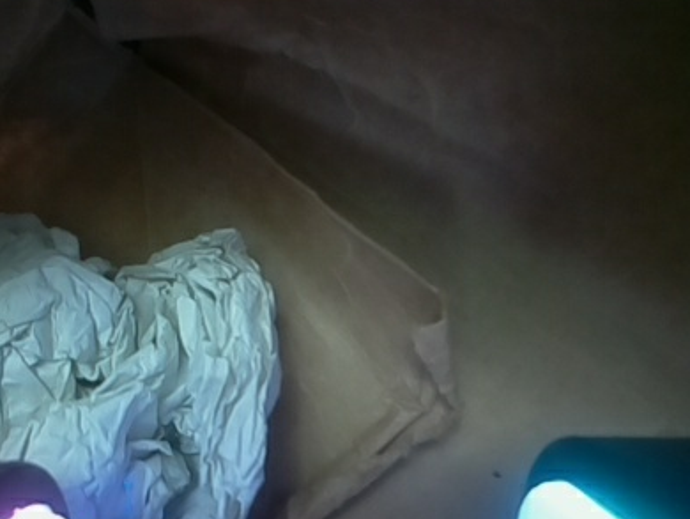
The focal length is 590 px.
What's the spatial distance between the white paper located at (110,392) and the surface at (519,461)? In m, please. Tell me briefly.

Approximately 0.070m.

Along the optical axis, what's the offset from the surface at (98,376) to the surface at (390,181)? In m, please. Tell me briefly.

I'd say 0.029m.

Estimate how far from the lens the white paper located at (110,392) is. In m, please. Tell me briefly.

0.079m, roughly.

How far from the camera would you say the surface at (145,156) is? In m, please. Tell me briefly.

Roughly 0.117m.

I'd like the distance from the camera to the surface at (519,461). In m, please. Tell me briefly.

The depth is 0.104m.

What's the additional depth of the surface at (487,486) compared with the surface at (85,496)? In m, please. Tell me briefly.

0.029m farther.

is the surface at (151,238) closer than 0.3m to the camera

Yes.

